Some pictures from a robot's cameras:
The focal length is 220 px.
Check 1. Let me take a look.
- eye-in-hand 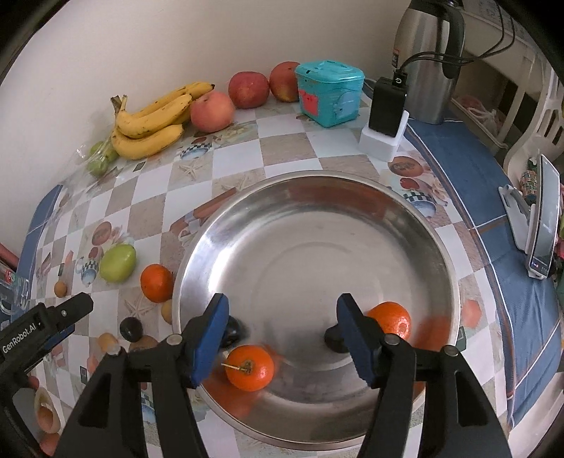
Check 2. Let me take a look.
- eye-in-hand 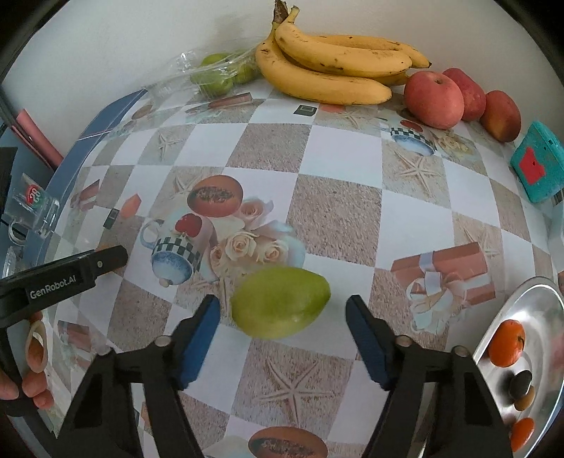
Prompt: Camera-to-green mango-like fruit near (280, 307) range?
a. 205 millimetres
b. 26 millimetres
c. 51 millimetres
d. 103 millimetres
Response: d

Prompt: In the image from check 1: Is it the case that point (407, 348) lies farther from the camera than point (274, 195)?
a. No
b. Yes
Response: a

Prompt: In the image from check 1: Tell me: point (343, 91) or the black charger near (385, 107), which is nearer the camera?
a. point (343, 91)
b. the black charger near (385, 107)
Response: b

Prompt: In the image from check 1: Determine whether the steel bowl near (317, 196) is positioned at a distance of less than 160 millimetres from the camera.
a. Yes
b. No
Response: b

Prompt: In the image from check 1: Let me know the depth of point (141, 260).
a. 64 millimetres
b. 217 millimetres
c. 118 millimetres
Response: b

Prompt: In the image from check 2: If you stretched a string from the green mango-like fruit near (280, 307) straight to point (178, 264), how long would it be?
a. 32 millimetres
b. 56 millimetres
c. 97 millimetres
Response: c

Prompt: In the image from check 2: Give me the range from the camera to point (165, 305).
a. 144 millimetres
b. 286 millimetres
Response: a

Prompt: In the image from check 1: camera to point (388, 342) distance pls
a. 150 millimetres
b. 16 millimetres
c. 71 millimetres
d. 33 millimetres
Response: c

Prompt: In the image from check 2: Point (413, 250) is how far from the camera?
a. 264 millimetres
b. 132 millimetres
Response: b

